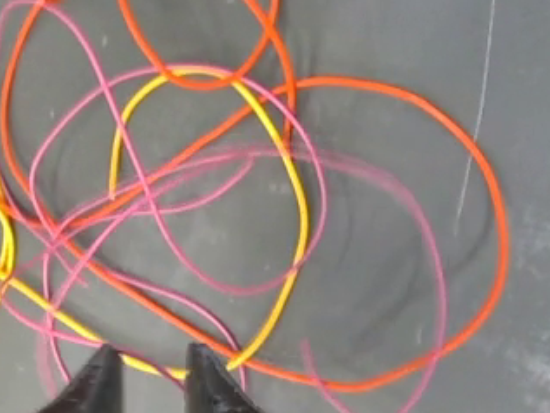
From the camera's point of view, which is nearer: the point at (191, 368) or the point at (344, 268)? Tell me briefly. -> The point at (191, 368) is closer.
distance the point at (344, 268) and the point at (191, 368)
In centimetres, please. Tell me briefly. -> About 7.7 centimeters apart.
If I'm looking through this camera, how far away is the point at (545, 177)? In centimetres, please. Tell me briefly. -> Roughly 18.2 centimeters.
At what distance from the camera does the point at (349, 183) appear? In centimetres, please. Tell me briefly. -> It's about 19.1 centimeters away.
